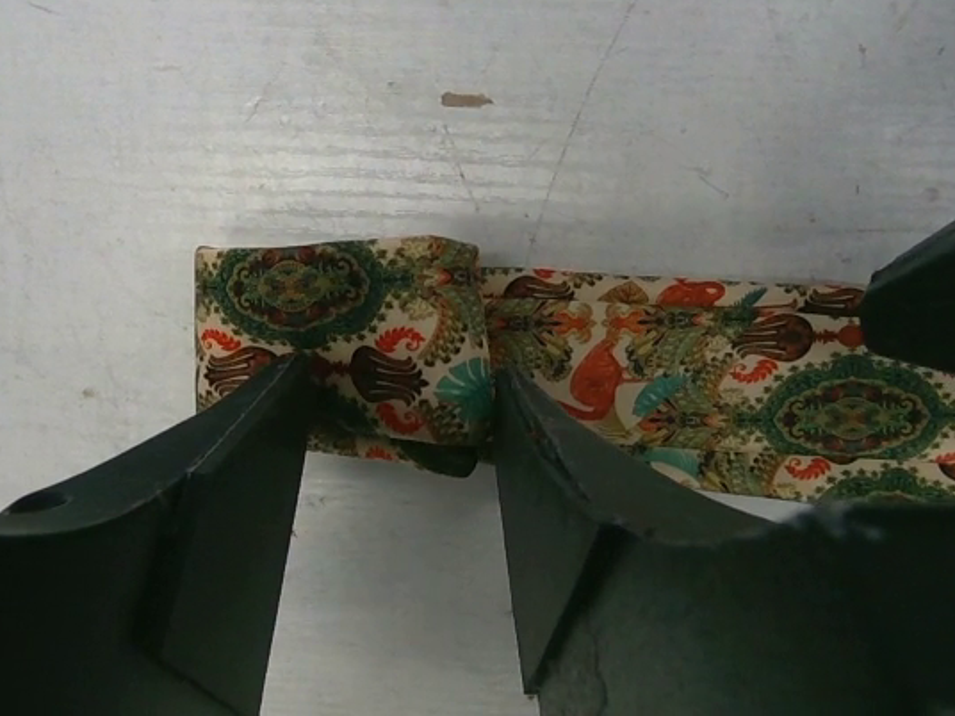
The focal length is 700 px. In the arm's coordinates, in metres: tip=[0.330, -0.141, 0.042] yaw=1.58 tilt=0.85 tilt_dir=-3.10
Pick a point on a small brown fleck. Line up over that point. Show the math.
Small brown fleck: at (451, 100)
Where the gripper would land: (398, 377)
Error right in the picture ≈ 0.011 m
Error up in the picture ≈ 0.065 m
Picture right, in the arm's axes = (cos(yaw), sin(yaw)) = (cos(1.58), sin(1.58)) = (-0.009, 1.000)
Picture up, in the arm's axes = (-sin(yaw), cos(yaw)) = (-1.000, -0.009)
Move = error right × picture right + error up × picture up = 0.011 × (-0.009, 1.000) + 0.065 × (-1.000, -0.009) = (-0.065, 0.010) m
Target = tip + move = (0.330, -0.141) + (-0.065, 0.010) = (0.265, -0.131) m
Length of the move = √((-0.065)² + 0.010²) = 0.066 m
Already lined up (within 0.02 m)? 0.066 ≥ 0.02, so no
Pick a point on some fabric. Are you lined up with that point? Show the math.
Fabric: at (743, 387)
Where the gripper would land: (398, 377)
Error right in the picture ≈ 0.080 m
Error up in the picture ≈ -0.005 m
Picture right, in the arm's axes = (cos(yaw), sin(yaw)) = (cos(1.58), sin(1.58)) = (-0.009, 1.000)
Picture up, in the arm's axes = (-sin(yaw), cos(yaw)) = (-1.000, -0.009)
Move = error right × picture right + error up × picture up = 0.080 × (-0.009, 1.000) + (-0.005) × (-1.000, -0.009) = (0.004, 0.080) m
Target = tip + move = (0.330, -0.141) + (0.004, 0.080) = (0.334, -0.061) m
Length of the move = √(0.004² + 0.080²) = 0.080 m
Lined up (within 0.02 m)? 0.080 ≥ 0.02, so no
